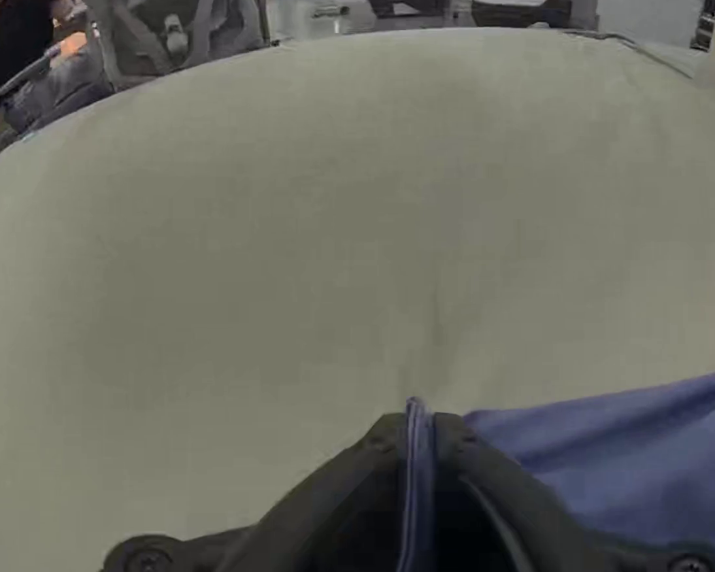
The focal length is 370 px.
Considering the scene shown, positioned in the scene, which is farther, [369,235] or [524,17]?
[524,17]

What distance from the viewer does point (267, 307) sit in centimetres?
20.4

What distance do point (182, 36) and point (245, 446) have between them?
108.5cm

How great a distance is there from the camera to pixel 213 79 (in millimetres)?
522

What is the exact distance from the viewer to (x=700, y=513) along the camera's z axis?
0.08 meters

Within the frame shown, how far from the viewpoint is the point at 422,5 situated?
100.81 inches

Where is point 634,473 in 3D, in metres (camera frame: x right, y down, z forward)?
(0.103, 0.076, 0.105)

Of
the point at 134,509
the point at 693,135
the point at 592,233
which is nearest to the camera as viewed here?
the point at 134,509

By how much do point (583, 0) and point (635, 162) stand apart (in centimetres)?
303.8

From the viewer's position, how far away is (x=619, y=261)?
18.4 cm

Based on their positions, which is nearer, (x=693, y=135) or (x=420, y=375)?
(x=420, y=375)

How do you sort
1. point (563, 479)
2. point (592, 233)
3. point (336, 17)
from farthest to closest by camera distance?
1. point (336, 17)
2. point (592, 233)
3. point (563, 479)

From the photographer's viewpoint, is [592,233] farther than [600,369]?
Yes

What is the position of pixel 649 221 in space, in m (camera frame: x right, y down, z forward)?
(0.200, -0.042, 0.200)

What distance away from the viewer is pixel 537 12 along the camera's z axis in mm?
1809

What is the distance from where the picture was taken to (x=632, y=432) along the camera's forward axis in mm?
117

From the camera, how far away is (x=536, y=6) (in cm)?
178.6

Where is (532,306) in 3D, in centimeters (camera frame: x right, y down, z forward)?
(9.0, 1.1, 17.7)

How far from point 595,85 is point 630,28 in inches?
109.94

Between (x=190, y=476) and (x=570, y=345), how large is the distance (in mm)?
189

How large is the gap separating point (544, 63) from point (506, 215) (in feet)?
1.21

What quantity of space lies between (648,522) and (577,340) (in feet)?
0.31

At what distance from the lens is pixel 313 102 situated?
381 millimetres
